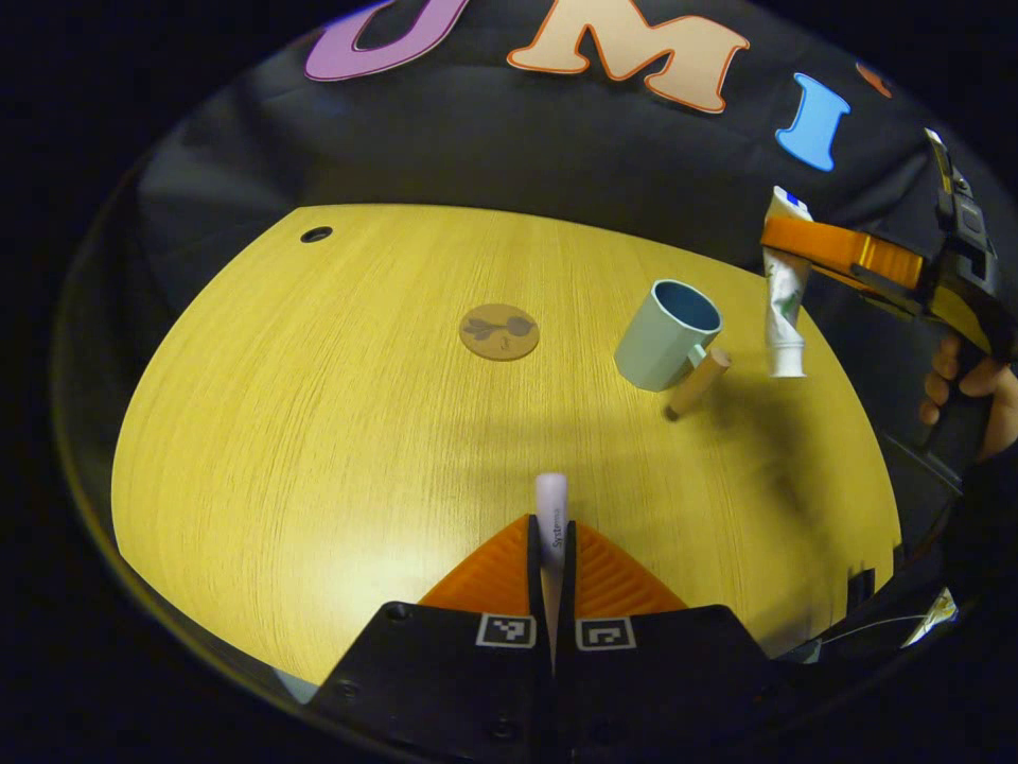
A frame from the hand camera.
Is the round coaster near (498, 330) on the right-hand or left-hand side of the cup near (672, 330) in this picture?
(a) left
(b) right
(a) left

is the round coaster near (498, 330) too wide for a gripper opening of 4.7 centimetres?
(a) No
(b) Yes
(b) Yes

